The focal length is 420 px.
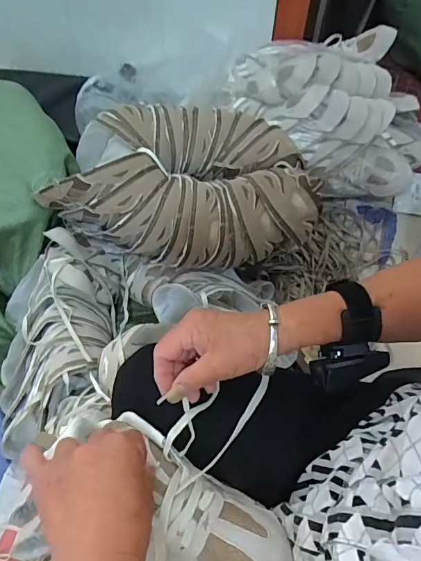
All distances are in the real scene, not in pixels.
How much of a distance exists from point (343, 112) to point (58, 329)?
0.707 meters

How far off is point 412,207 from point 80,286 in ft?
2.848

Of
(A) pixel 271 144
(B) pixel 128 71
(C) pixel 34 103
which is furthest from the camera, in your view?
(B) pixel 128 71

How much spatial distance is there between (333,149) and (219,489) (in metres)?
0.748

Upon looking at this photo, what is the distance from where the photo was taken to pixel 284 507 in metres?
0.394

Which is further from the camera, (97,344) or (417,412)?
(97,344)

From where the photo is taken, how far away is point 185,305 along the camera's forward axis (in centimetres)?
79.1

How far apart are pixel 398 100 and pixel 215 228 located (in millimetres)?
564

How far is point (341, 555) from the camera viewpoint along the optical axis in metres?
0.266

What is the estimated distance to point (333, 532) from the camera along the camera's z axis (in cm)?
28.3

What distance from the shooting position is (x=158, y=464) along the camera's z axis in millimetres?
375

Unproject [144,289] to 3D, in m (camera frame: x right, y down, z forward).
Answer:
(-0.135, 0.019, 0.852)

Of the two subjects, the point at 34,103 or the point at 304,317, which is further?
the point at 34,103

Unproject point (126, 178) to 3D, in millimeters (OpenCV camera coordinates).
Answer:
(-143, -171, 717)

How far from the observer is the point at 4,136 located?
842 mm

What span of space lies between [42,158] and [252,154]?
0.415 m

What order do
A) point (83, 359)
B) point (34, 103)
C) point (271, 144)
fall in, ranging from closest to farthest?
point (83, 359)
point (271, 144)
point (34, 103)

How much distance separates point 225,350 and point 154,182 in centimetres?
46.9

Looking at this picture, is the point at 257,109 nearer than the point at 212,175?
No

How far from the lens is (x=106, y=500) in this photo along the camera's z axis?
25.9 centimetres

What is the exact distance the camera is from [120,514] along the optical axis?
256 millimetres

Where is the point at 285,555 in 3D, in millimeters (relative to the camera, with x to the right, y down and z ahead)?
(59, 219, 331)

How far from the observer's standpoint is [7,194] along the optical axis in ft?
2.660
